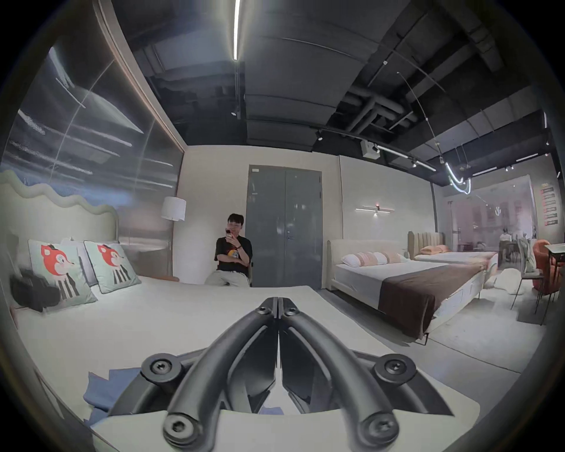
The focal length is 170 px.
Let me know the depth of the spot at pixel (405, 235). 346.8 cm.
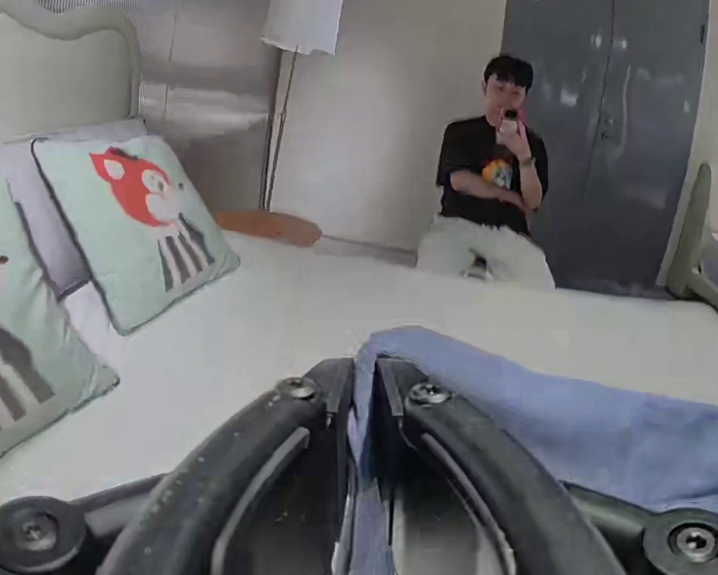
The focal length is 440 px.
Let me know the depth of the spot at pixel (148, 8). 118.6 cm.
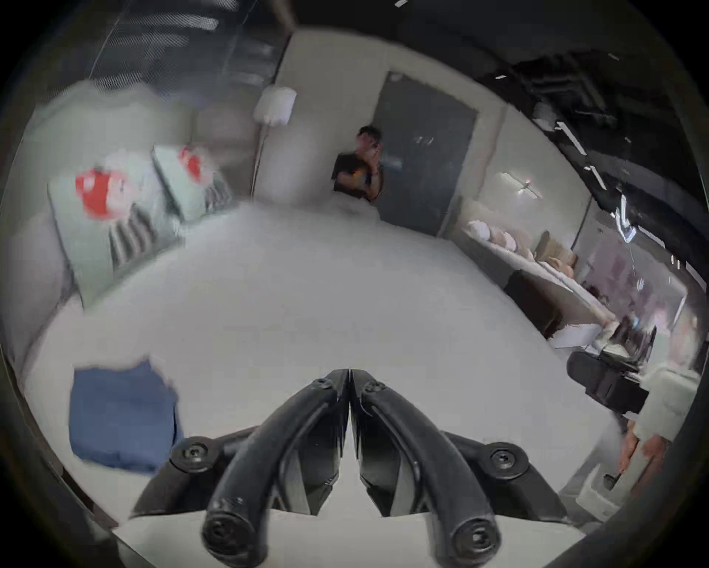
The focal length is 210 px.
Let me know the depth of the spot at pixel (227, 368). 28.1 cm.
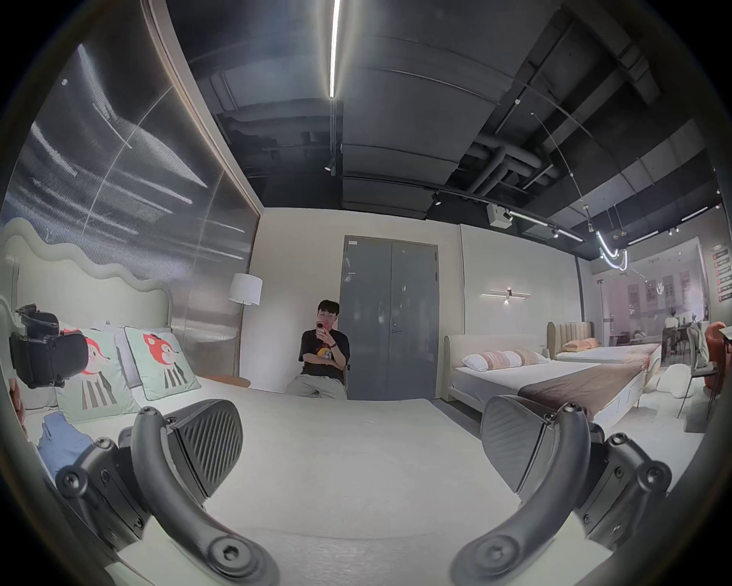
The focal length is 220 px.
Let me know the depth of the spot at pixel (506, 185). 316.5 cm.
